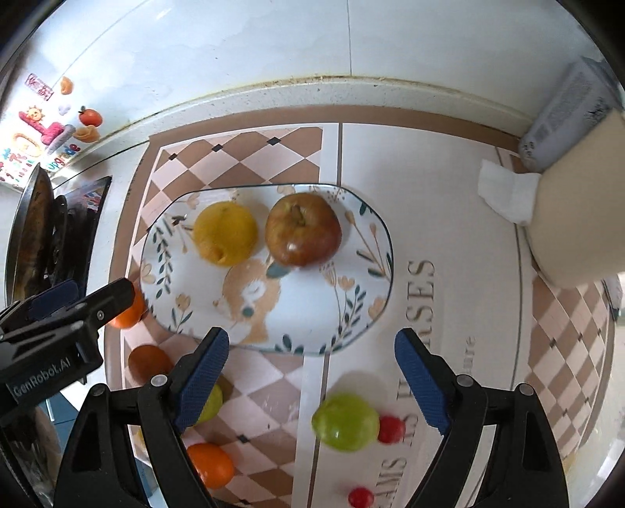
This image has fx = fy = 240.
Which object, the surface at x=198, y=263 or the surface at x=383, y=343, has more distance to the camera?
=> The surface at x=198, y=263 lies farther out.
Which object, the surface at x=490, y=292 or the surface at x=338, y=157, has more distance to the camera?
=> The surface at x=338, y=157 lies farther out.
Estimate depth: the surface at x=392, y=455. Give it in cm.
=> Looks like 19.0 cm.
How far from the camera would you say the surface at x=341, y=268 is in cm?
=> Close to 22.8 cm.
I'd like to know the distance between the surface at x=338, y=157 and the surface at x=383, y=343. Give it in cm.
=> It comes to 20.8 cm.
the depth at the surface at x=227, y=382 in cm?
=> Its depth is about 22.9 cm.
